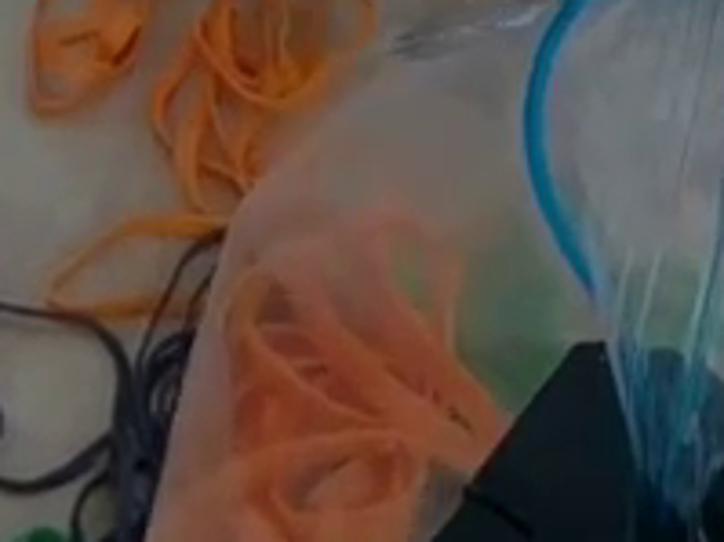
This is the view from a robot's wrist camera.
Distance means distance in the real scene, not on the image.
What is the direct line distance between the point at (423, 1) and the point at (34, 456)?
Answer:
In the real scene, the point at (423, 1) and the point at (34, 456) are separated by 19.3 cm, point to point.
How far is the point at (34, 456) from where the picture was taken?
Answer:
The point at (34, 456) lies at roughly 30.9 cm from the camera.
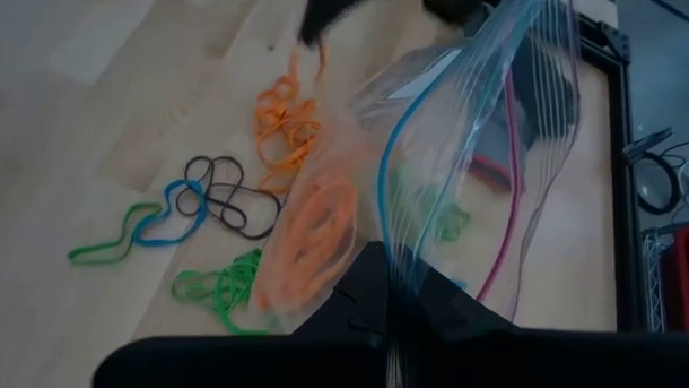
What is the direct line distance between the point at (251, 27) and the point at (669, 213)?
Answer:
In the real scene, the point at (251, 27) and the point at (669, 213) are separated by 207.7 cm, point to point.
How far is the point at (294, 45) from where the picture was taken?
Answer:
The point at (294, 45) lies at roughly 41.5 cm from the camera.
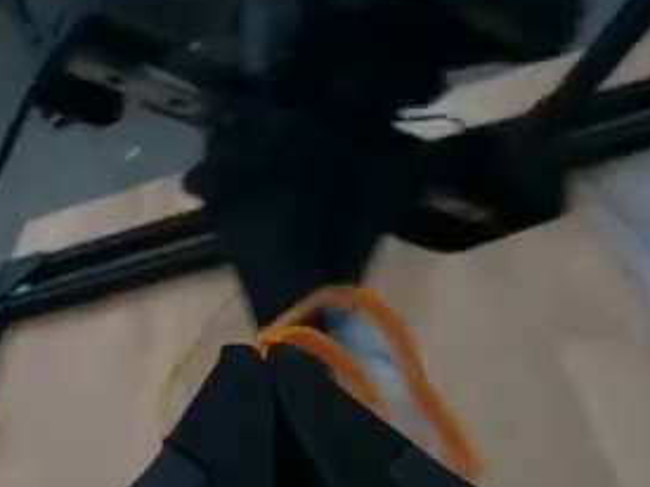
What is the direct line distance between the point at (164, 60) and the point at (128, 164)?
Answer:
In the real scene, the point at (164, 60) and the point at (128, 164) are separated by 240.5 cm, point to point.
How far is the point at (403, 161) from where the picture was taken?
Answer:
The point at (403, 161) lies at roughly 24.9 cm from the camera.
